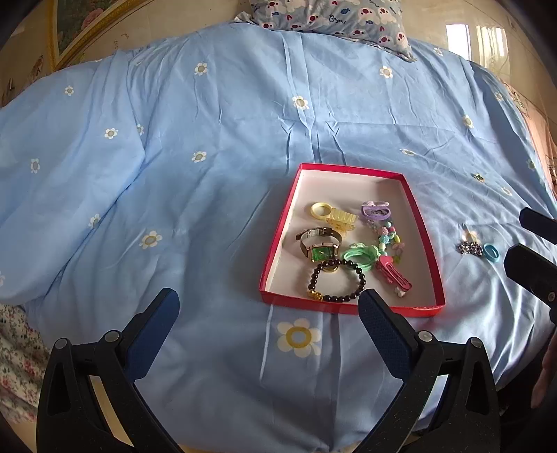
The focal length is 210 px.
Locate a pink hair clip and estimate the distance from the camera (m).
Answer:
[393, 275], 0.222 m

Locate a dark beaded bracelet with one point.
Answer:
(335,280)

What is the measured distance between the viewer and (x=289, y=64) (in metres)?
0.485

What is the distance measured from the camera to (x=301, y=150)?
1.729ft

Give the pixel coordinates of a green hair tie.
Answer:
(360, 256)

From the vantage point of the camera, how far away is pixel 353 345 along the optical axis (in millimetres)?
180

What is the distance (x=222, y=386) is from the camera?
0.562 feet

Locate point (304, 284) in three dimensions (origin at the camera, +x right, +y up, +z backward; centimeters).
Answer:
(4.2, -6.6, -24.4)

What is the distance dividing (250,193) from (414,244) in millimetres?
297

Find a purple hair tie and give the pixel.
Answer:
(376, 210)

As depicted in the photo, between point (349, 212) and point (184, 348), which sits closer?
point (184, 348)

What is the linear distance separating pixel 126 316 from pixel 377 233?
0.399 metres

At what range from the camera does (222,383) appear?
0.174 m

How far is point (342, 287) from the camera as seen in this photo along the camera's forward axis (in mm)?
234

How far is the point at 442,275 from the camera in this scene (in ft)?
0.680

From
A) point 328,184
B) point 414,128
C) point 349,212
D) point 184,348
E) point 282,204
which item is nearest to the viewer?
point 184,348

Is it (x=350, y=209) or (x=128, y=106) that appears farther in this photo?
(x=128, y=106)

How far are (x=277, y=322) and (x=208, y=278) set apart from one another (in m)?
0.114

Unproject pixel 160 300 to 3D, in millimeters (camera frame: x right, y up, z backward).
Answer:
(-51, -34, -88)

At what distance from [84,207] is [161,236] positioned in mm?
288

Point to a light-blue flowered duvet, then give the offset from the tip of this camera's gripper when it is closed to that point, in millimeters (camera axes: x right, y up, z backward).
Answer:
[208,146], offset (-177, 278, -457)

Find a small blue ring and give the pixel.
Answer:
(491, 252)

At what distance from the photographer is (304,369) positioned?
173 millimetres
